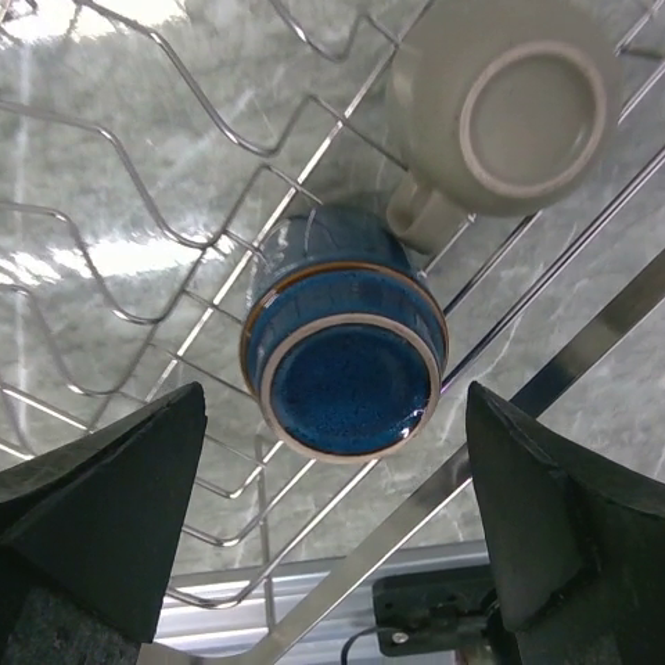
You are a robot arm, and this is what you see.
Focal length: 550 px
Please estimate how far the dark blue mug lies ahead of the gripper tips along its pointing axis. It may not be in the frame, in which case answer "N/A".

About 8 mm.

Project the fingertip-to-olive-grey mug located at (507, 112) vector onto the approach axis: how long is it? It may not be in the frame, in which case answer "N/A".

About 54 mm.

